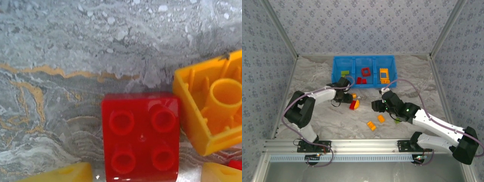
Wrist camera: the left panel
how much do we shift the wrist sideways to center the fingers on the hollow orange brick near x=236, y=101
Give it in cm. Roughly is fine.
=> right 3
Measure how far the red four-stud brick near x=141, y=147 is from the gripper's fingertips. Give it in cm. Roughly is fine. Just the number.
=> 2
